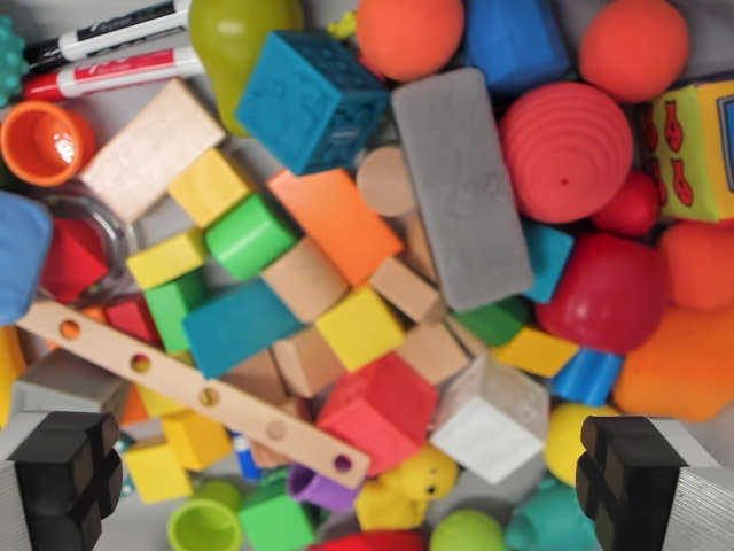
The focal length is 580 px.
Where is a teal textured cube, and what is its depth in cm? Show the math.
Position in the image: (312, 100)
Opposite edges: (261, 54), (360, 150)
Size in the image = sqrt((360 - 261)**2 + (150 - 54)**2) = 138 px
Actual size ~ 7.8 cm
Depth = focal length * actual size / size in the image = 580 * 7.8 / 138 = 32.8 cm
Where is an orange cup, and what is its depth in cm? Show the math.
Position in the image: (44, 139)
Opposite edges: (21, 178), (67, 110)
Size in the image = sqrt((67 - 21)**2 + (178 - 110)**2) = 82 px
Actual size ~ 5.1 cm
Depth = focal length * actual size / size in the image = 580 * 5.1 / 82 = 36.1 cm
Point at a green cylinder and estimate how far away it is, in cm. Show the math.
Position in the image: (249, 234)
Opposite edges: (221, 263), (276, 215)
Size in the image = sqrt((276 - 221)**2 + (263 - 215)**2) = 73 px
Actual size ~ 4.8 cm
Depth = focal length * actual size / size in the image = 580 * 4.8 / 73 = 38.1 cm
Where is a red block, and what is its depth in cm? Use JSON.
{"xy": [71, 260], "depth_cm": 37.4}
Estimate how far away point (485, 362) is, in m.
0.402
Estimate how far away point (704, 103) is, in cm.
32.6
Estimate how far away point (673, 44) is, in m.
0.331
